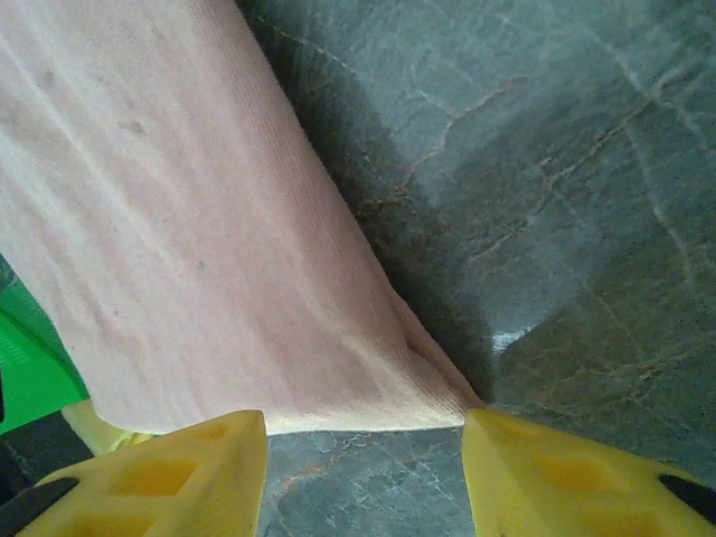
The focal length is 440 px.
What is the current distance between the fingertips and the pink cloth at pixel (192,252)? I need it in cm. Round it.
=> 7 centimeters.
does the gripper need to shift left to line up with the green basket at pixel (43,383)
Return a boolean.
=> True
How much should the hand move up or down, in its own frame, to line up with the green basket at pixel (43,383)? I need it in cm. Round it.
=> Down 18 centimeters.
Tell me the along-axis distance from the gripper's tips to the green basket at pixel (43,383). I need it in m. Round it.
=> 0.22 meters.
